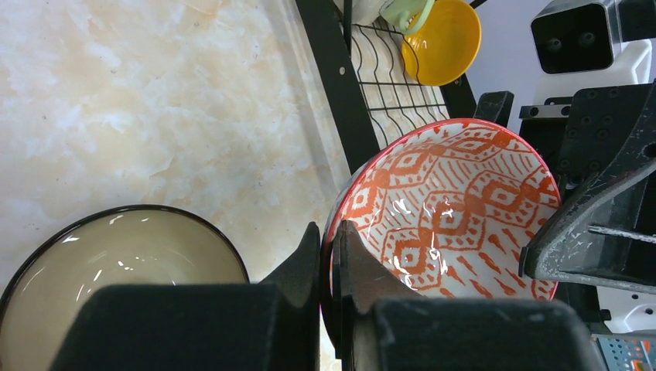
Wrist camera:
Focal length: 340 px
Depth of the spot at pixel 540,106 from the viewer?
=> 223 millimetres
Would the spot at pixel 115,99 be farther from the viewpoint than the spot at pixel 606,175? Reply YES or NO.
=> YES
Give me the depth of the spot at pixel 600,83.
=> 207 millimetres
